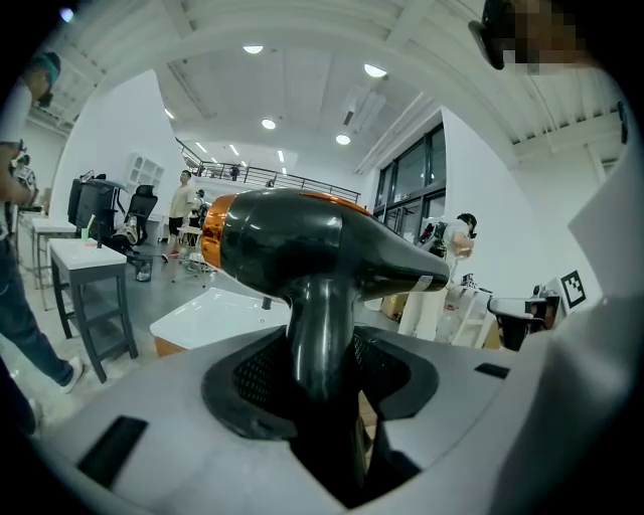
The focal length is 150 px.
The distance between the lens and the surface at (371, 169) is 585.0 centimetres.
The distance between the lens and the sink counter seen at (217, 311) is 52.3 centimetres.
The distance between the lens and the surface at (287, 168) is 714.5 centimetres.
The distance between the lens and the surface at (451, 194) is 205.9 centimetres.
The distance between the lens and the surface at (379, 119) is 392.9 centimetres.
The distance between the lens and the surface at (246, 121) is 502.0 centimetres.
